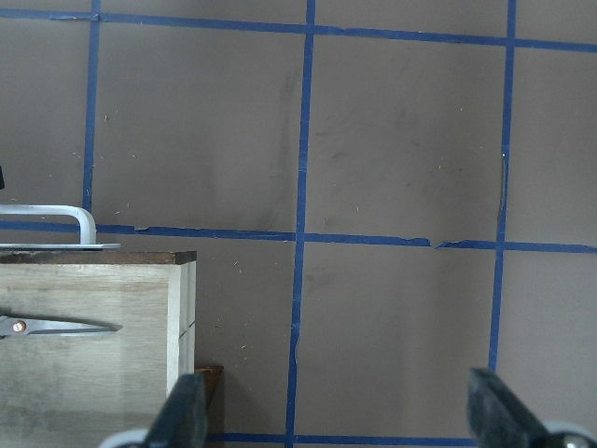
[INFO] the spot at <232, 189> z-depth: 50 centimetres.
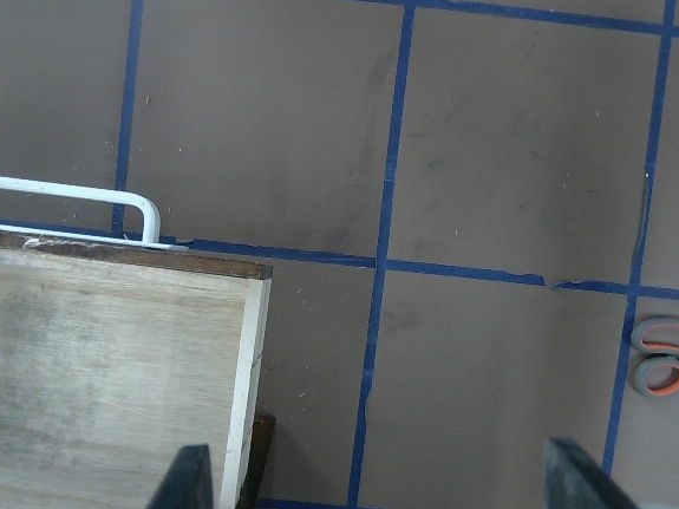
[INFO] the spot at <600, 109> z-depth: 50 centimetres.
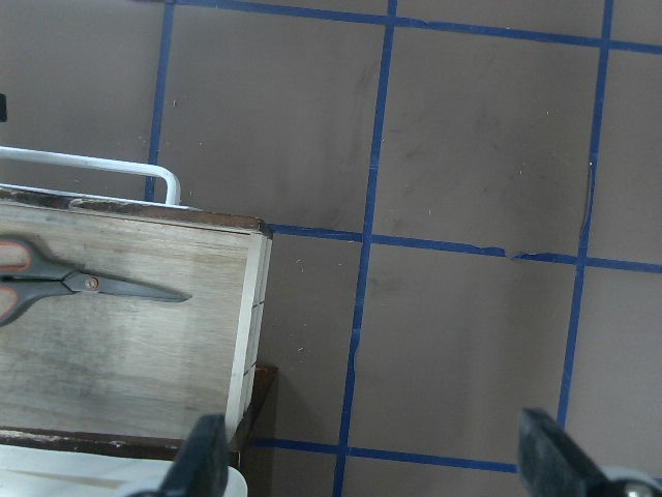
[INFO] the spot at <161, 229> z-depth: 39 centimetres.
